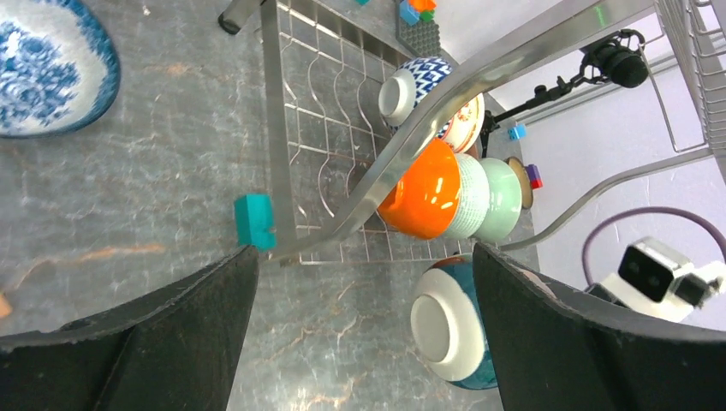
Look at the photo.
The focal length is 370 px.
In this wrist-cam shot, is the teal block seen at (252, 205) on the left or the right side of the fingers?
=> In the photo, the teal block seen at (252, 205) is found to the left of the gripper.
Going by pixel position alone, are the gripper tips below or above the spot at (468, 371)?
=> In the image, the gripper tips are above the spot at (468, 371).
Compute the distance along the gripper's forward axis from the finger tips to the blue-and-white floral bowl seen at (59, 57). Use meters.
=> In the pointing direction, the distance still to close between the jaws and the blue-and-white floral bowl seen at (59, 57) is 0.17m.
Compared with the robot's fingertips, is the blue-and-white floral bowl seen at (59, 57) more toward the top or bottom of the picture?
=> The blue-and-white floral bowl seen at (59, 57) is nearer the top of the picture than the robot's fingertips.
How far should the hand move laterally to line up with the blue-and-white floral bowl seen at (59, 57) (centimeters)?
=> In the left-right direction, the blue-and-white floral bowl seen at (59, 57) is displaced from the claw by 22cm left.
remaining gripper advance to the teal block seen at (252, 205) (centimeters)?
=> Projected onto the approach axis, the distance from the fingertips to the teal block seen at (252, 205) comes to 13cm.
